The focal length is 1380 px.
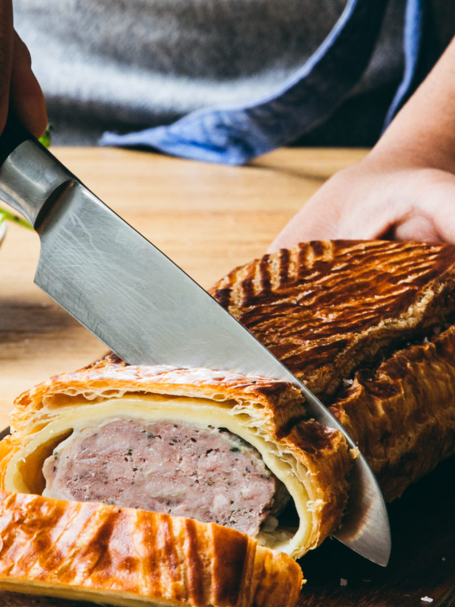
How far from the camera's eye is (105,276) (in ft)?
6.29

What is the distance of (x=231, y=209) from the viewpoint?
3.27m

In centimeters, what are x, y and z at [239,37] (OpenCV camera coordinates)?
(3, -68, 348)

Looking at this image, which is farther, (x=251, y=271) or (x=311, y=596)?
(x=251, y=271)

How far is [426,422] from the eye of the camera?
6.51 ft

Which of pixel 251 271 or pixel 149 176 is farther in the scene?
pixel 149 176

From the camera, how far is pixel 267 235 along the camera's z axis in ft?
10.1

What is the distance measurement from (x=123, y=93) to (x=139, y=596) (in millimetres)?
2264

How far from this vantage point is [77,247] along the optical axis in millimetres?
1914

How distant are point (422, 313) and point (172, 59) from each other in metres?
1.63

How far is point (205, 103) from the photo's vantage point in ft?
11.7

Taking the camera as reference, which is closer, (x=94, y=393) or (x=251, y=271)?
(x=94, y=393)

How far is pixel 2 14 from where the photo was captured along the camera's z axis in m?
1.72

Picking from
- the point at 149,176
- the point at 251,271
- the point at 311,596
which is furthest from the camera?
the point at 149,176

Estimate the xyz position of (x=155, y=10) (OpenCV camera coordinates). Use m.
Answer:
(-0.18, -0.74, 3.47)

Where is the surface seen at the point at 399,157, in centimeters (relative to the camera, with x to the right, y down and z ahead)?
(32, -28, 262)

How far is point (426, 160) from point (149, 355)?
91 cm

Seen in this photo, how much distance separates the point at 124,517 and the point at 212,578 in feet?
0.40

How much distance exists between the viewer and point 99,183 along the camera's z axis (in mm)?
3388

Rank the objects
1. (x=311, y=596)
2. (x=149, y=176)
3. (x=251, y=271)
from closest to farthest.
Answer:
(x=311, y=596)
(x=251, y=271)
(x=149, y=176)

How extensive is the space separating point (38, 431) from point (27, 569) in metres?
0.33

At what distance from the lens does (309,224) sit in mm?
2585

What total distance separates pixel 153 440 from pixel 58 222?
326 mm
